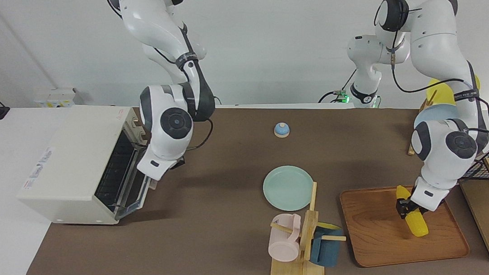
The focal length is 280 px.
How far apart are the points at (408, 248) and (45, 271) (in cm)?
110.9
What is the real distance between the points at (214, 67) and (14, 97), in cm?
138.6
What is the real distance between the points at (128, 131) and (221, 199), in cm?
39.4
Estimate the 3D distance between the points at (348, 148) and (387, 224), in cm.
33.6
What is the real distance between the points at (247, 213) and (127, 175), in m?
0.453
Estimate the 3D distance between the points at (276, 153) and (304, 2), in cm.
90.2
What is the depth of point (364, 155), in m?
1.101
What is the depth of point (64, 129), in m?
0.881
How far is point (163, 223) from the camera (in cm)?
92.3
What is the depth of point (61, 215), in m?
0.821
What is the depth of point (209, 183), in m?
1.017
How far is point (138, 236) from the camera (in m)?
0.897
